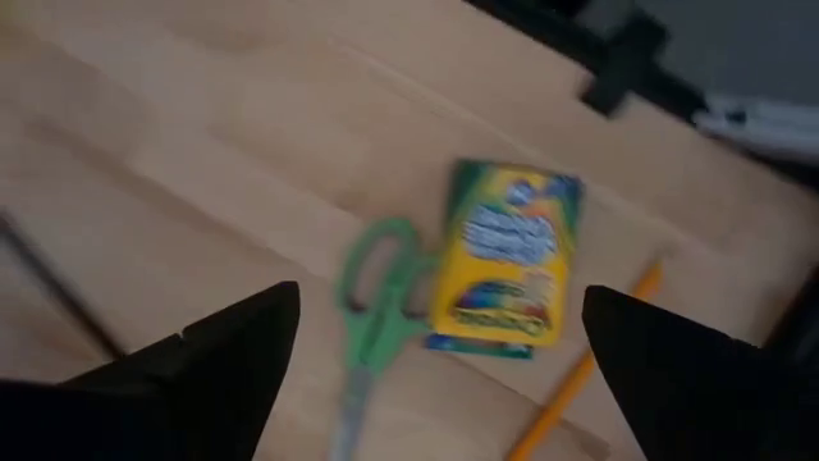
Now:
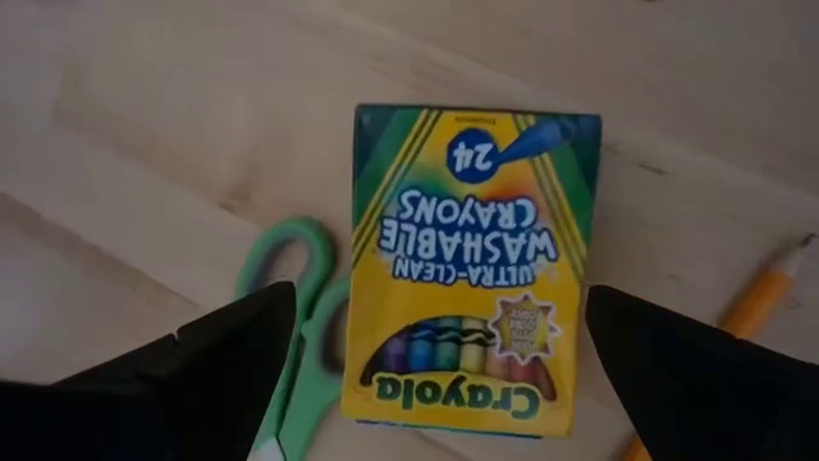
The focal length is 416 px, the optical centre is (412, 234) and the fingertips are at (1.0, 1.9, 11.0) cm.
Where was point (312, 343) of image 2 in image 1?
[398, 298]
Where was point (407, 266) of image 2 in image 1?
[477, 249]
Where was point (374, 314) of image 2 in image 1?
[457, 275]
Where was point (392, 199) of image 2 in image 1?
[473, 211]
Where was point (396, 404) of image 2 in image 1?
[465, 325]
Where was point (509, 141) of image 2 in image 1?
[539, 188]
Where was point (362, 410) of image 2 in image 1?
[447, 329]
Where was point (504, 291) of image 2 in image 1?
[528, 267]
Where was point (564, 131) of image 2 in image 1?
[566, 186]
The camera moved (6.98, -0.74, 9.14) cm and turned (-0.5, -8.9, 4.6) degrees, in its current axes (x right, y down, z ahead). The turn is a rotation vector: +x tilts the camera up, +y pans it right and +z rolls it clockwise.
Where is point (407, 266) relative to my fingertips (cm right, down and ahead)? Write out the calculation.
Match in image 1: (477, 249)
Lens distortion: small
Corrected for the turn = (477, 249) rotated by (0.5, 8.9, -4.6) degrees = (546, 238)
Shift in x = 546 - 407 = 139 px
Pixels from centre = 546 - 412 = 134 px
Depth = (focal length * move right - pixels from centre * move ahead) / shift = (416 * 6.98 - 134 * 9.14) / 139 = (2903.68 - 1224.76) / 139 = 1678.92 / 139 = 12.1 cm
Right of the camera = (x - centre x) * depth / focal length = (407 - 412) * 12.1 / 416 = -0.1 cm
Down from the camera = (y - centre y) * depth / focal length = (266 - 234) * 12.1 / 416 = 0.9 cm
From the fingertips = (right, down, depth) - fingertips = (-0.1, 0.9, 12.1) - (1.0, 1.9, 11.0) = (-1.1, -1.0, 1.1) cm
If I closed now, would that point be between the fingertips? maybe
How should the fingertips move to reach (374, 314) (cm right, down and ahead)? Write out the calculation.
Match in image 1: (457, 275)
Lens distortion: small
Corrected for the turn = (457, 275) rotated by (0.5, 8.9, -4.6) degrees = (527, 266)
Shift in x = 527 - 374 = 153 px
Pixels from centre = 527 - 412 = 115 px
Depth = (focal length * move right - pixels from centre * move ahead) / shift = (416 * 6.98 - 115 * 9.14) / 153 = (2903.68 - 1051.1) / 153 = 1852.58 / 153 = 12.1 cm
Right of the camera = (x - centre x) * depth / focal length = (374 - 412) * 12.1 / 416 = -1.1 cm
Down from the camera = (y - centre y) * depth / focal length = (314 - 234) * 12.1 / 416 = 2.3 cm
From the fingertips = (right, down, depth) - fingertips = (-1.1, 2.3, 12.1) - (1.0, 1.9, 11.0) = (-2.1, 0.4, 1.1) cm
If I closed now, would that point be between the fingertips? maybe
